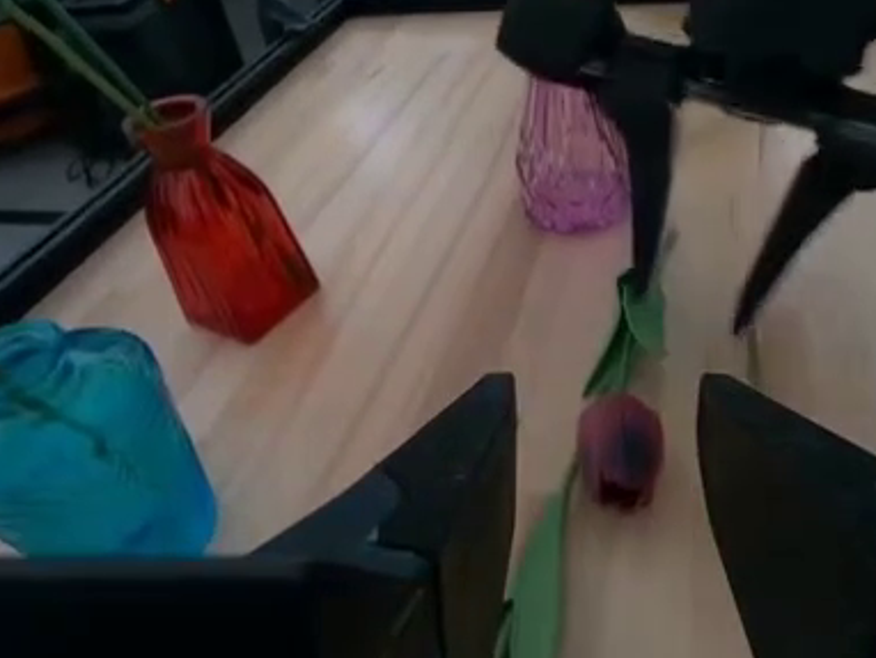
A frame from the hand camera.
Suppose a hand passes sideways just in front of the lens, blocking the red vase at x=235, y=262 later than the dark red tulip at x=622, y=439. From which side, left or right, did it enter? Right.
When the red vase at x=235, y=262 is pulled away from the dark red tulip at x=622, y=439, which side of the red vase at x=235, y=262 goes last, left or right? Right.
